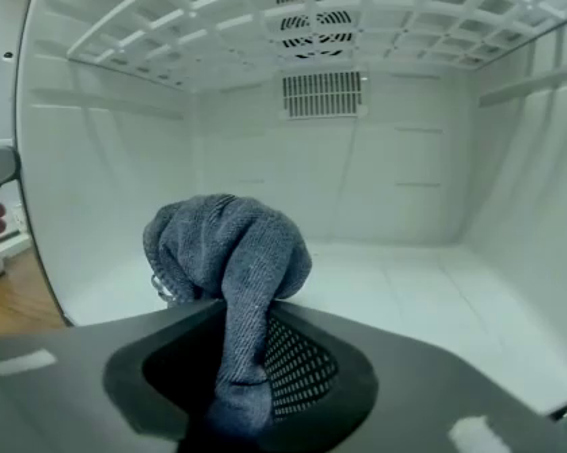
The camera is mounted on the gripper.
1. Depth estimate for the cloth @ [230, 252], please. I need it in metres. Round it.
Depth: 0.10 m.
2. How far is the spot at [416, 209] from me, looking through this camera (metres)? Round it.
Depth: 0.23 m.
3. depth from camera for the spot at [342, 143]
I need it in metres. Round it.
The spot at [342, 143] sits about 0.22 m away.
